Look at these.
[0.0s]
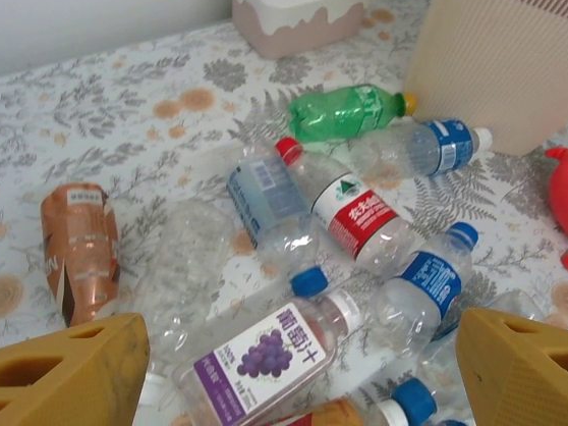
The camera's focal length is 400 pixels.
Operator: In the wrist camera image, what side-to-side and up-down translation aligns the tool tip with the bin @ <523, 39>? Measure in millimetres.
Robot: right 216, then up 32
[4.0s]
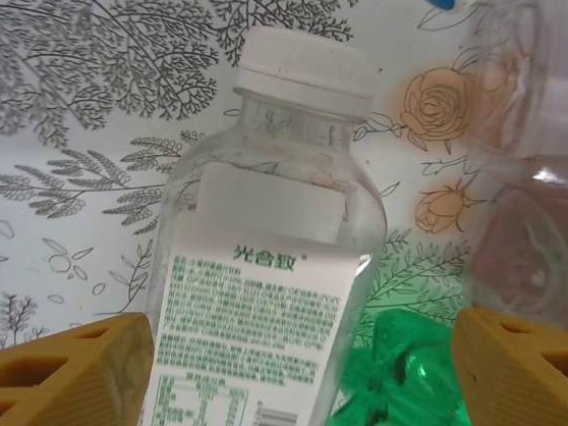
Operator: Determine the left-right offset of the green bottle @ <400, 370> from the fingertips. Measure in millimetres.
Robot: right 33
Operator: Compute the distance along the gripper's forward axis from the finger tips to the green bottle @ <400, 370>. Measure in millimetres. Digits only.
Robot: 22
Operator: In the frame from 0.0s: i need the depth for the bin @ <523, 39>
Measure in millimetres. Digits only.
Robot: 383
